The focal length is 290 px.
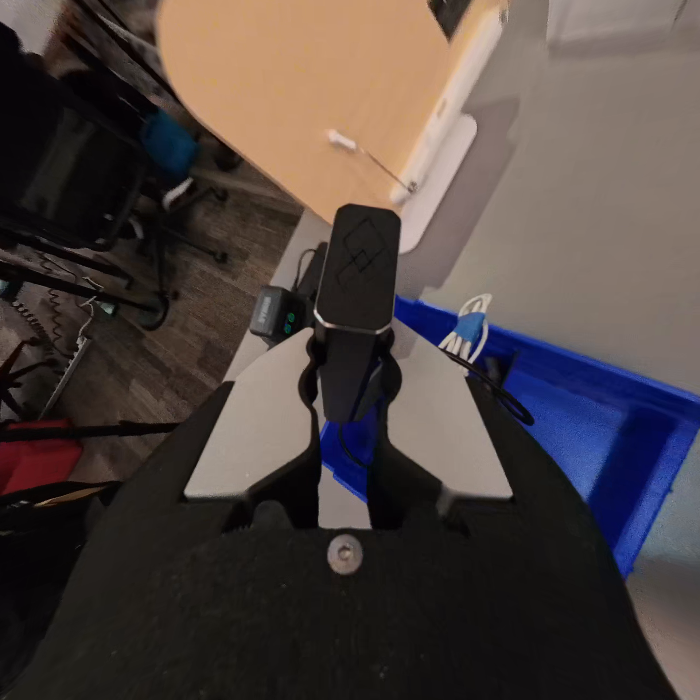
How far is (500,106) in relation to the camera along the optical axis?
41.9 centimetres

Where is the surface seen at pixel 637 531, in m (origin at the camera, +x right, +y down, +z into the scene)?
(0.247, 0.156, 0.252)

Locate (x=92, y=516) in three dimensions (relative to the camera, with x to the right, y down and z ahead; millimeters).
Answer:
(-640, 415, 730)

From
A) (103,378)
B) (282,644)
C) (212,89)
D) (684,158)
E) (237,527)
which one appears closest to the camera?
(282,644)

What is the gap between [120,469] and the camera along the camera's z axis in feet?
5.39

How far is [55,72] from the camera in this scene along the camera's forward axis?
1410 mm

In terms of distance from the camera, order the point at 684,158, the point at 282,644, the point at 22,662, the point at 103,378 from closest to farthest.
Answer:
the point at 282,644 → the point at 684,158 → the point at 22,662 → the point at 103,378

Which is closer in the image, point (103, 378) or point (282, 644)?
point (282, 644)

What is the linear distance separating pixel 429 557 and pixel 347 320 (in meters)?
0.06

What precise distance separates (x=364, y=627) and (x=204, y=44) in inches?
13.00

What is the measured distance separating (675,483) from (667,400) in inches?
4.46

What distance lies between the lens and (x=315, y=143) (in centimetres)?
26.8

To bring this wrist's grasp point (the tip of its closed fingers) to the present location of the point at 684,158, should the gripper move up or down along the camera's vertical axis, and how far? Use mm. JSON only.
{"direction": "up", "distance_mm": 202}

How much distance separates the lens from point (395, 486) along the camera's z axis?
0.07 meters

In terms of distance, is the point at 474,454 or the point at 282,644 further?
the point at 474,454

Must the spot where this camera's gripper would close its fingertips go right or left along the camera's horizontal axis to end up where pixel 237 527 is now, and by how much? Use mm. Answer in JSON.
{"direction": "left", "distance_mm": 22}

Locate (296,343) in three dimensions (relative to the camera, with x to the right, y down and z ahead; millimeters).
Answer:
(-20, -2, 110)

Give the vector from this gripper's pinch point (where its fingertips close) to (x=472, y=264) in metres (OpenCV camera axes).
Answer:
(0.168, -0.105, 0.255)

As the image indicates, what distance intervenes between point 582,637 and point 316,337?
0.09 m

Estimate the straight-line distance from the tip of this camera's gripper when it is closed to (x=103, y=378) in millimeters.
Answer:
2336

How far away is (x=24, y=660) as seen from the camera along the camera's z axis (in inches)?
19.29

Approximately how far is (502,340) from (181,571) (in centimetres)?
30.9

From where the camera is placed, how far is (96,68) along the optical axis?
1454 millimetres

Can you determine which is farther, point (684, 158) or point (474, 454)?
point (684, 158)

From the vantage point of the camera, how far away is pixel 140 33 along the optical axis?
2492 millimetres

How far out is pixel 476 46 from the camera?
29.7cm

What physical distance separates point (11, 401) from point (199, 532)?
3.04m
